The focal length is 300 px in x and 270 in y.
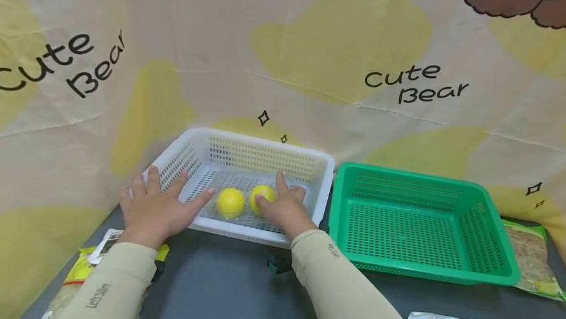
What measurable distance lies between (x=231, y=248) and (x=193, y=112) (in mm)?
338

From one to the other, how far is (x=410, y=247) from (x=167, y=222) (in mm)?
488

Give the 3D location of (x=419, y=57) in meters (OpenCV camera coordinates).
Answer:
(0.231, -0.194, 0.493)

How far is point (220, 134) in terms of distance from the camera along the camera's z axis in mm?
744

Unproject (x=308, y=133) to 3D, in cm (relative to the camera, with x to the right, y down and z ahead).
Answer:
(5.7, -6.3, 67.7)

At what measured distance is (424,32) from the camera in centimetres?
46.4

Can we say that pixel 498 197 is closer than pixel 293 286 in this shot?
No

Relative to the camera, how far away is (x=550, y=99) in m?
0.47

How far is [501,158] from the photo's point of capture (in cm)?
58.8

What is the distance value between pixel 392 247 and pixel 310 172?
0.27m

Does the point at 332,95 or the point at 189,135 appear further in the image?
the point at 189,135

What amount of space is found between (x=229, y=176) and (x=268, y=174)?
0.306 feet

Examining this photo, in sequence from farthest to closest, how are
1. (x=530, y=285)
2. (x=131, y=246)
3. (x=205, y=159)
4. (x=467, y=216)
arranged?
(x=205, y=159), (x=467, y=216), (x=530, y=285), (x=131, y=246)

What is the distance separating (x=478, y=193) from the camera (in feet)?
2.06

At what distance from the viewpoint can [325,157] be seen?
0.69 metres

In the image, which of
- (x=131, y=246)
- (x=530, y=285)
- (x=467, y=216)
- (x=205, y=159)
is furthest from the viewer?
(x=205, y=159)

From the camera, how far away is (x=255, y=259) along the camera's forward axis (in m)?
0.62

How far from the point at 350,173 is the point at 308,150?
114 millimetres

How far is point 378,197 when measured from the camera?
705 mm

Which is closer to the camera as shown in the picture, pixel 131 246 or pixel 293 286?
pixel 131 246

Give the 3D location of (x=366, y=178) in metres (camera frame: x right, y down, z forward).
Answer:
(0.194, 0.049, 0.677)

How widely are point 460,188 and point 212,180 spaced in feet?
1.95

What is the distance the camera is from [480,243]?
1.893ft
